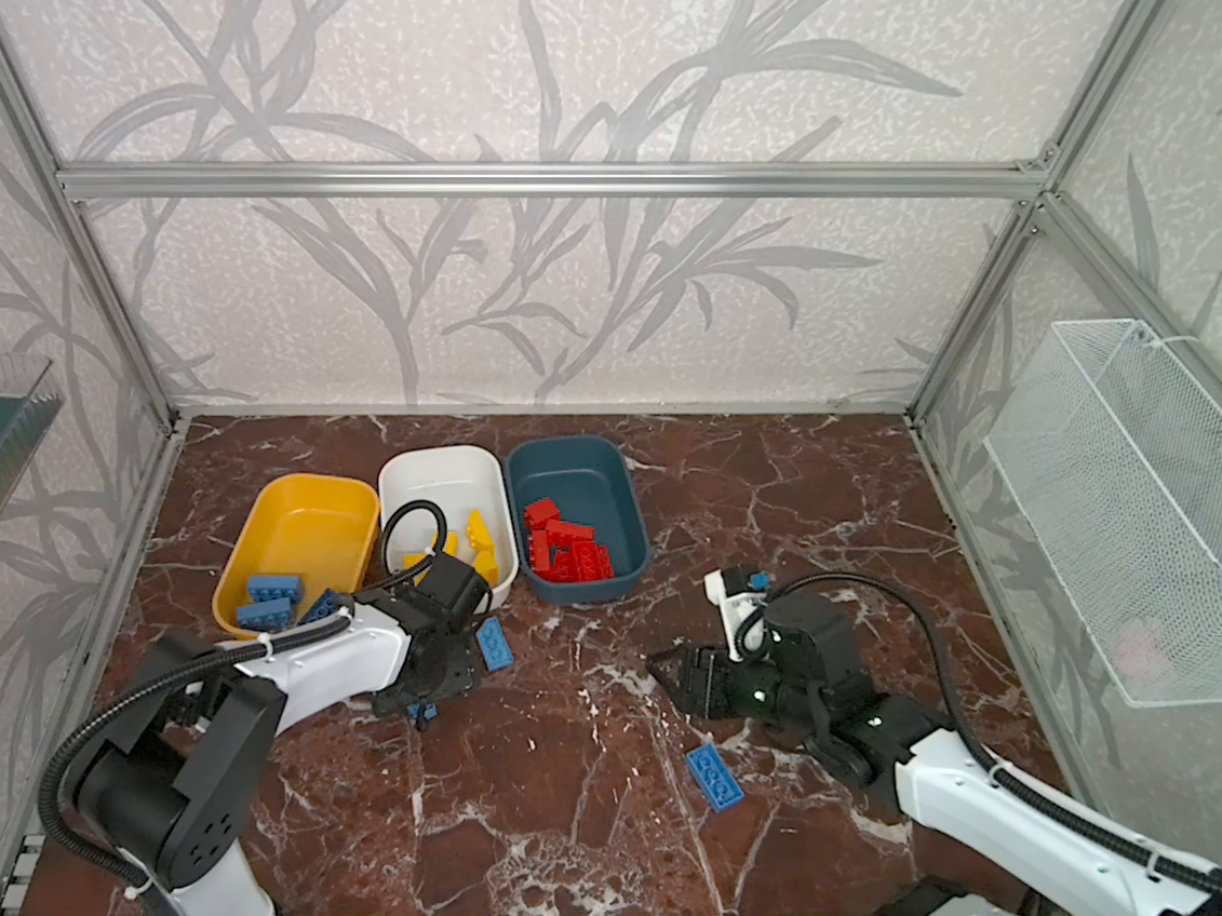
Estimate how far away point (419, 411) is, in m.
1.263
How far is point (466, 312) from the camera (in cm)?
114.0
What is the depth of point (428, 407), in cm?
126.9
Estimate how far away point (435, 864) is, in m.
0.821
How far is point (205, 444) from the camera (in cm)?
120.3
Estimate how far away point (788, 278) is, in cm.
110.1
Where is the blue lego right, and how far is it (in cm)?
(706, 762), 86.7 cm
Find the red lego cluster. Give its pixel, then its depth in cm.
(562, 551), 103.8 cm
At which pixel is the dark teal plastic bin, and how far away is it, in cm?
(593, 479), 113.6 cm
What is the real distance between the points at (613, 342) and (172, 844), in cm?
90.7
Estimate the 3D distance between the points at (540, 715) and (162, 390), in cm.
76.1
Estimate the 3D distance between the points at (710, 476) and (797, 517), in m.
0.133
